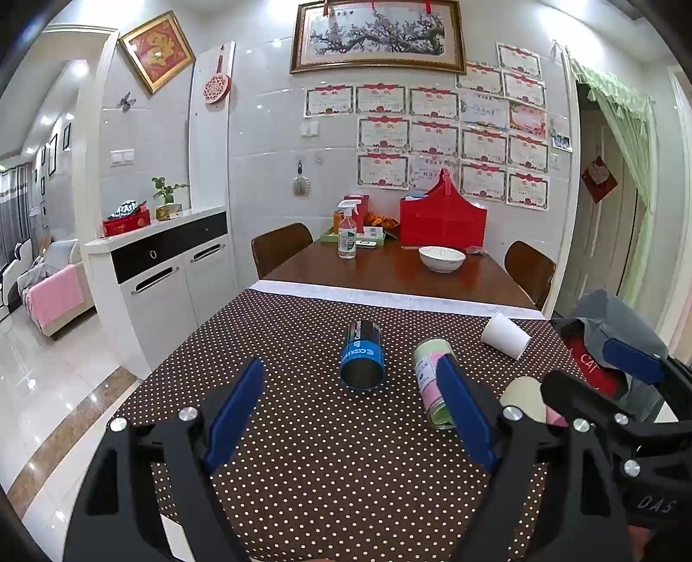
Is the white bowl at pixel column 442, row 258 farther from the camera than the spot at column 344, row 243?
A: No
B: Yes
A
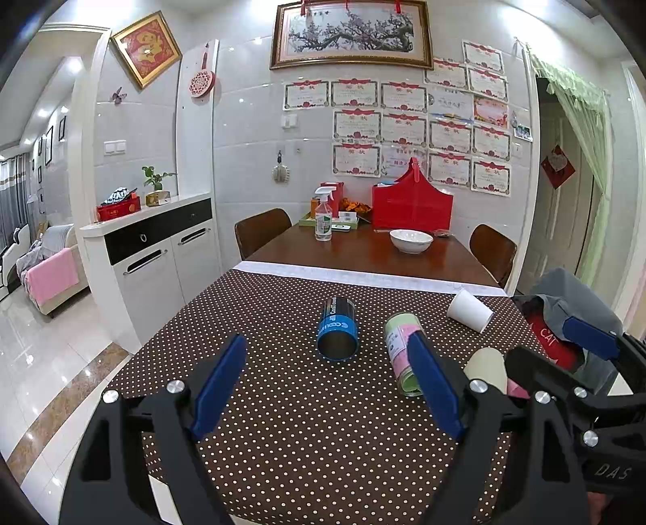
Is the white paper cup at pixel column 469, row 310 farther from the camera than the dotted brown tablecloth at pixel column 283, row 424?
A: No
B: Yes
B
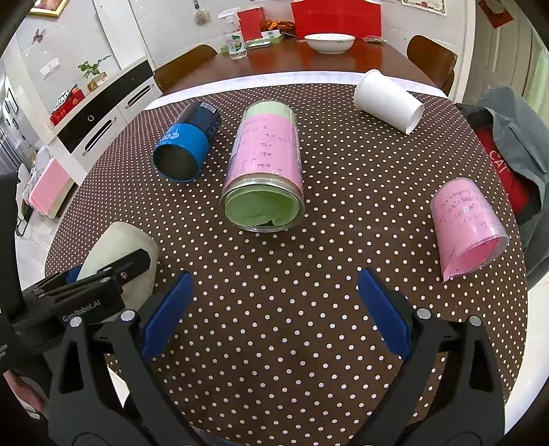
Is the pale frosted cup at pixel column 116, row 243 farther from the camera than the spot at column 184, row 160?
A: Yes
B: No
B
